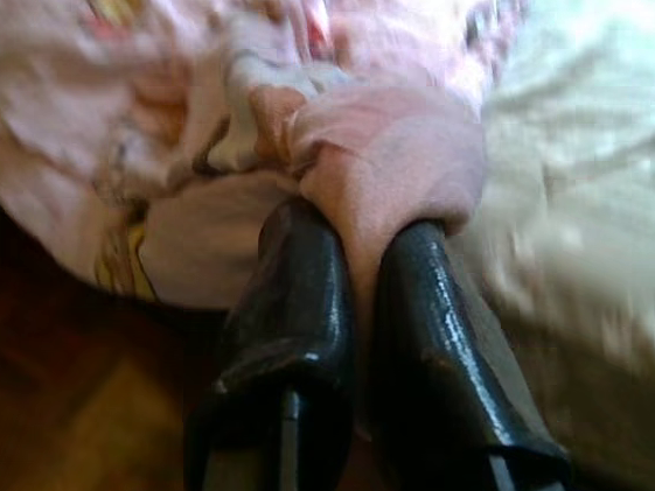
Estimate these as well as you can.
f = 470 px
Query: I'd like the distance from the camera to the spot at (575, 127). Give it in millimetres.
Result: 565 mm.
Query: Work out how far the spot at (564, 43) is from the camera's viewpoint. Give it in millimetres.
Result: 656 mm.
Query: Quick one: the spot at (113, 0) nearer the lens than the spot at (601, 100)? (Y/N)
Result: Y.
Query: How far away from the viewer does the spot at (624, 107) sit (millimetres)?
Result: 598 mm.
